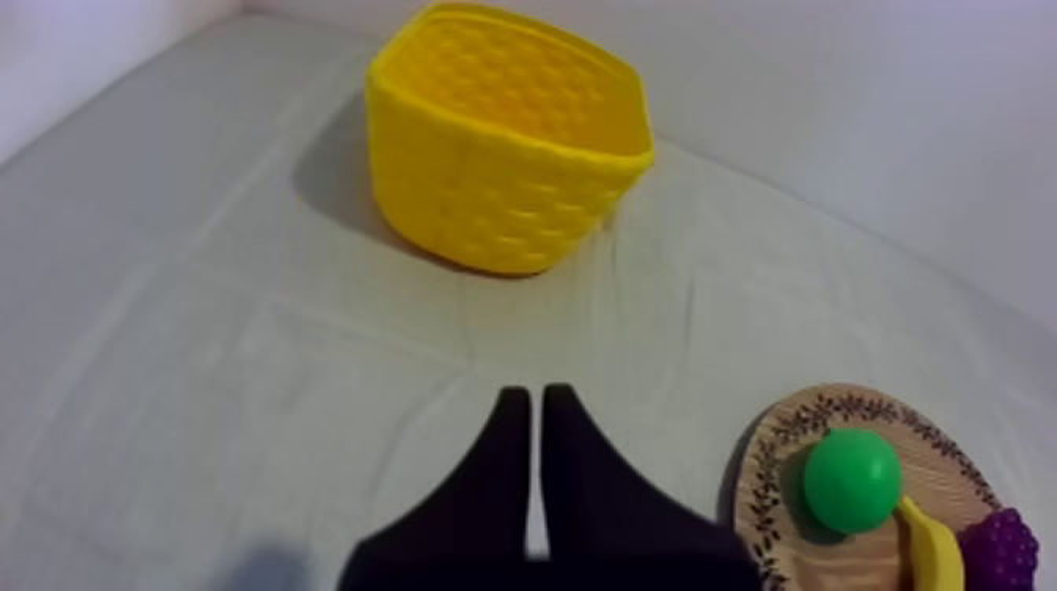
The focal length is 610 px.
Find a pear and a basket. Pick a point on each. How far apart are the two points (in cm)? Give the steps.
Pear: at (853, 481), depth: about 31.9 cm
Basket: at (504, 140), depth: about 33.5 cm
Difference in the image plane: about 29.1 cm
Depth difference = 33.5 - 31.9 = 1.6 cm
Distance = sqrt(difference in the image plane^2 + depth difference^2) = sqrt(29.1^2 + 1.6^2) = 29.1 cm
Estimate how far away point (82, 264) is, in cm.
33.0
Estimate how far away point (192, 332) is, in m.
0.33
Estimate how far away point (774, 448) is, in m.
0.38
